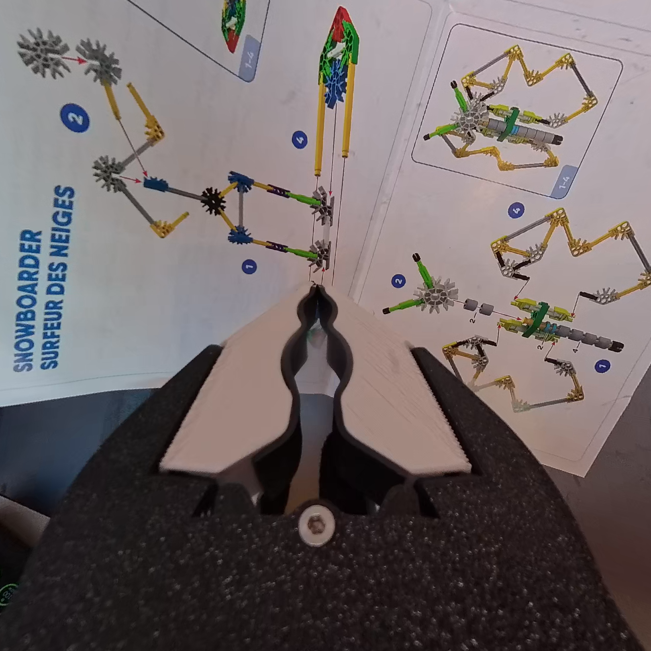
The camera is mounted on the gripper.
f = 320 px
> Find the distance between point column 68, row 426 and the camera. [mm]
213 mm.
> How much distance separates the camera from point column 600, row 282 (mm)?
152 mm.
> How long would a straight line from point column 225, row 642 to point column 440, row 547 be (mm)?
32 mm.
